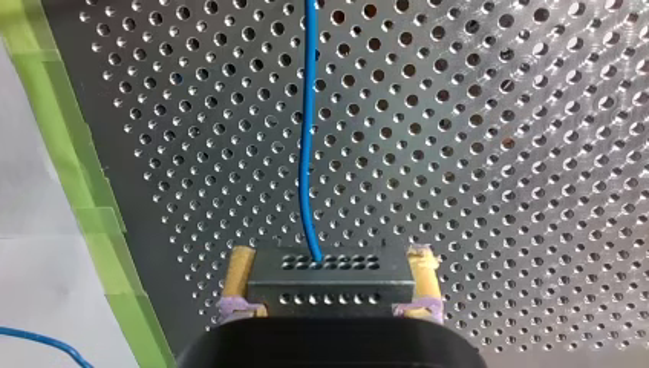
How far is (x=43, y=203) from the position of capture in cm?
39.3

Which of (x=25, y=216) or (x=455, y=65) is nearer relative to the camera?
(x=455, y=65)

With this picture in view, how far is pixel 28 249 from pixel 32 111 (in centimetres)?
14.0

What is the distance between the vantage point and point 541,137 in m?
0.316

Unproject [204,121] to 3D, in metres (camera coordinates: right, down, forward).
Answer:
(-0.089, -0.055, 0.338)

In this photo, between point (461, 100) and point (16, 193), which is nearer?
point (461, 100)

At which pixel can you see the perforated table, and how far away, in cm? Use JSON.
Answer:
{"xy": [496, 154], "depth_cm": 32.1}

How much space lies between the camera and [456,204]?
1.128 ft

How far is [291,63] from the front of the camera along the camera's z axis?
12.13 inches

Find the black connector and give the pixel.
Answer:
(329, 284)

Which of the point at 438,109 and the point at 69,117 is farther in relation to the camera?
the point at 69,117

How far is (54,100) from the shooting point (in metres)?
0.345

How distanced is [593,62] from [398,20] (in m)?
0.122

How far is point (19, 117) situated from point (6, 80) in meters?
0.028

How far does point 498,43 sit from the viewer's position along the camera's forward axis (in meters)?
0.286

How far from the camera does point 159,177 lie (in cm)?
36.5

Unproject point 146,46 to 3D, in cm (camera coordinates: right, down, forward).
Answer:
(-12.4, -10.3, 31.7)

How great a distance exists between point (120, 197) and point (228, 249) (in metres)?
0.098

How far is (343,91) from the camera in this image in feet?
1.028
